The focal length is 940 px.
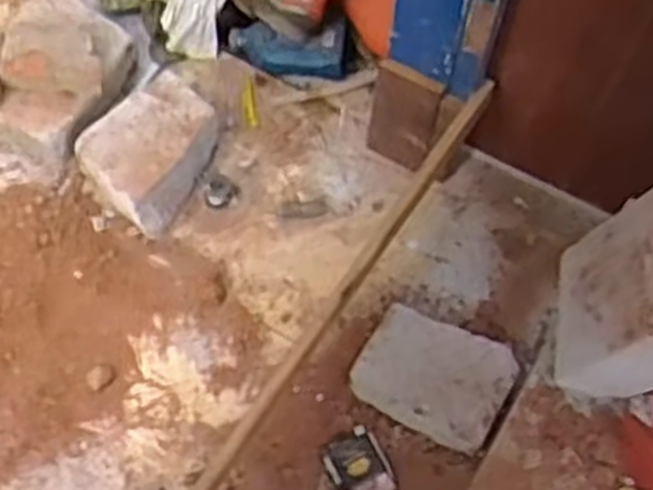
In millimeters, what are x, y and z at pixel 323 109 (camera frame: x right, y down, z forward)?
(-6, -225, 1555)

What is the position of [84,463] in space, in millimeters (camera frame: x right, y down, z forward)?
(-340, 306, 1314)

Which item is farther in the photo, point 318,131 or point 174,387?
point 318,131

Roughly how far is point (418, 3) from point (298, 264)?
441 millimetres

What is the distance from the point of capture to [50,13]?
4.948 ft

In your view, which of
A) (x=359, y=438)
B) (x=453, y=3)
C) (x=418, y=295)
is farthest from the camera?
(x=418, y=295)

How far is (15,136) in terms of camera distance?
1.465 m

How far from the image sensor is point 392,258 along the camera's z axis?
1.469 m

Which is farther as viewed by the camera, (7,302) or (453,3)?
(7,302)

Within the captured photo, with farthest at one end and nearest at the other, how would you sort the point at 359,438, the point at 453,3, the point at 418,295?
the point at 418,295
the point at 359,438
the point at 453,3

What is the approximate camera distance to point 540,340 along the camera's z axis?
1378 mm

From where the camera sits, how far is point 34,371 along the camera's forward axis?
1348 millimetres

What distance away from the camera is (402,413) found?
1294 mm

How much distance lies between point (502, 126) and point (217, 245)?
0.471 meters

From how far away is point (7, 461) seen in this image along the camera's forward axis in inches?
51.95

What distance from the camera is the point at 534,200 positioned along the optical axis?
1.445 meters

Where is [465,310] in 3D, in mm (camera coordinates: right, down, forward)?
(209, 98, 1421)

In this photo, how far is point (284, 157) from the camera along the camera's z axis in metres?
1.513

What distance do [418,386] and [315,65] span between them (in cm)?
57.4

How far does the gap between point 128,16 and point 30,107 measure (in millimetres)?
257

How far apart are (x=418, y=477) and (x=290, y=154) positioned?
0.545m

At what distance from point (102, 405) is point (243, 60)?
60.0cm

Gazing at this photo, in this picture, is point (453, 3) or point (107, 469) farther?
point (107, 469)
